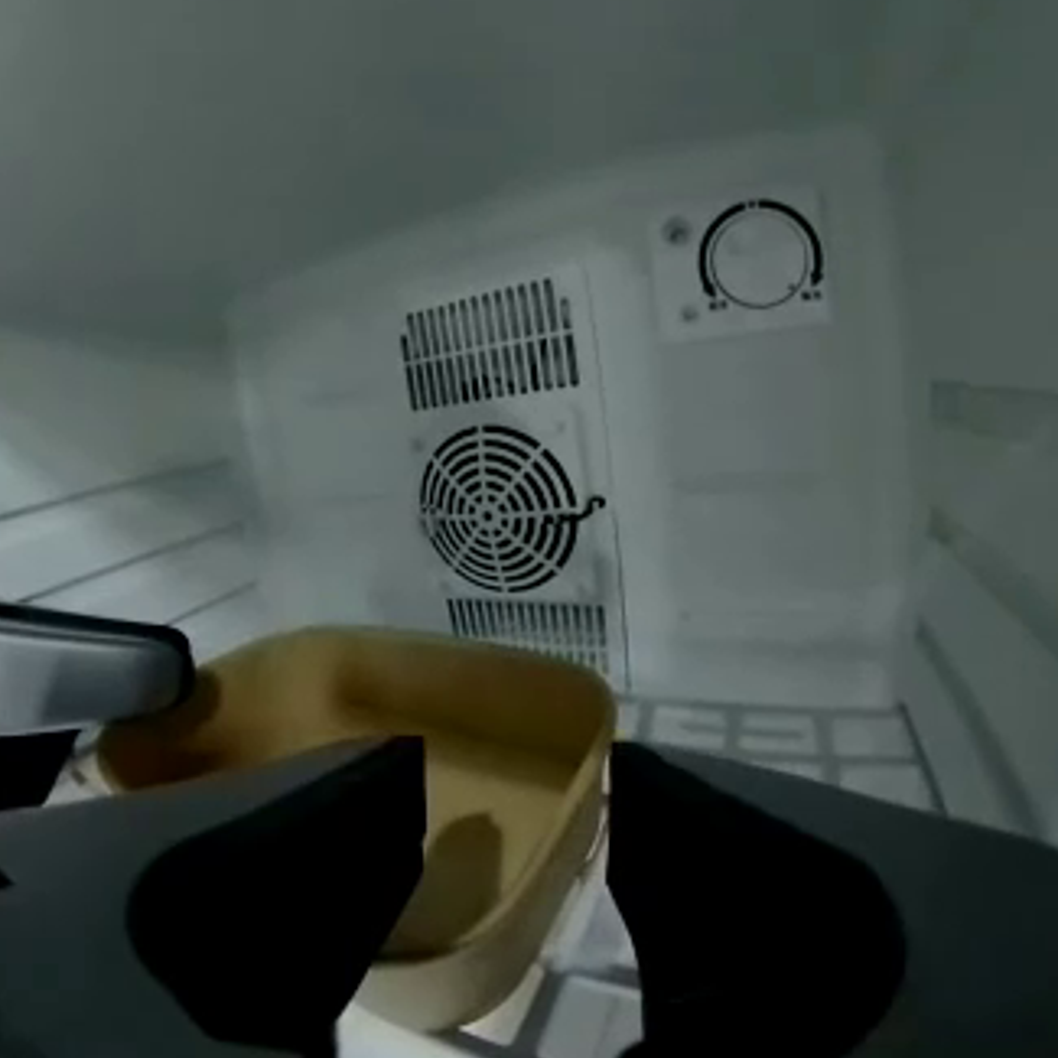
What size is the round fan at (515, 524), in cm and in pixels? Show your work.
True size ≈ 8.4 cm
Opposite edges: (436, 445), (562, 572)
Size in pixels = √((562 - 436)² + (572 - 445)²) = 179 px
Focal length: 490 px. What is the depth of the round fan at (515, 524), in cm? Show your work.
Depth = focal length × true size / size in pixels = 490 × 8.4 / 179 = 23.0 cm
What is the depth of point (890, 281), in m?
0.14
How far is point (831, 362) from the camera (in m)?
0.16
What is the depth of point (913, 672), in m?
0.15
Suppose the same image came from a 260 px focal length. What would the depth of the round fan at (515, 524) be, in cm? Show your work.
Depth = focal length × true size / size in pixels = 260 × 8.4 / 179 = 12.2 cm
